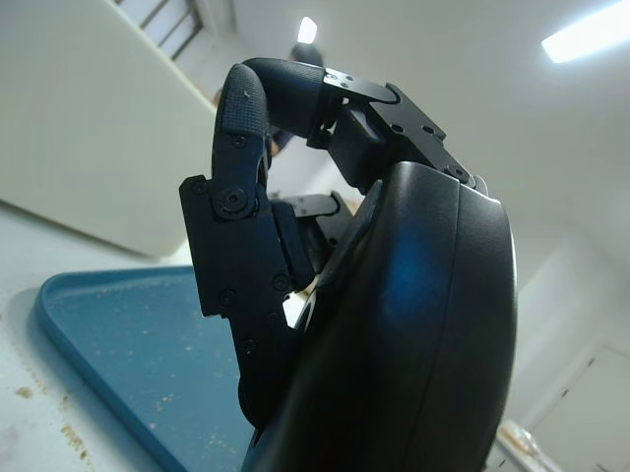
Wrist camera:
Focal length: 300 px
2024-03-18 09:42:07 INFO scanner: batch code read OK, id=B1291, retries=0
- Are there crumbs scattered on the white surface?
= Yes, there are some.
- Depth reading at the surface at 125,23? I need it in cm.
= 18.1
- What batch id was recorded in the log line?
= B1291
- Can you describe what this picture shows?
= A black robotic hand with jointed fingers is seen close up and at a tilt, with a blue tray on a white surface behind it.
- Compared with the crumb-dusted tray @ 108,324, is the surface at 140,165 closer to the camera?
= No.
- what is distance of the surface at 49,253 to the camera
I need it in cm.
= 20.1
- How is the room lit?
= By bright white ceiling lights.
